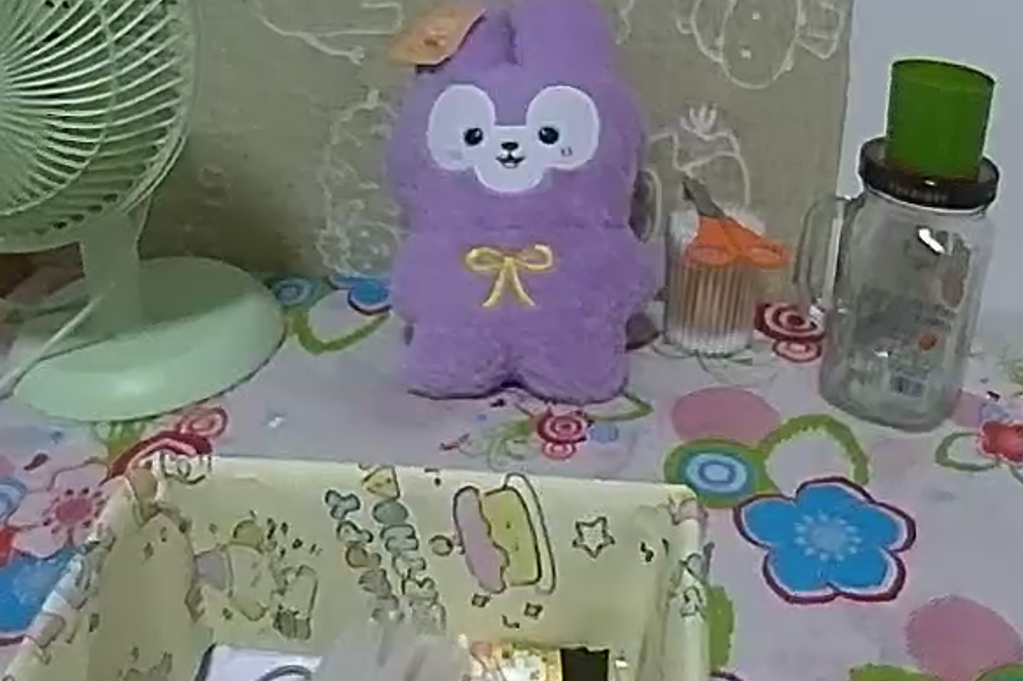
**Question:** Counting the purple plush rabbit and the green lid, how many lie further right in the image than the green lid: none or one?
**Answer:** None.

**Question:** Scanning the image left to right, which of the purple plush rabbit or the green lid would the arm reach last?
**Answer:** The green lid.

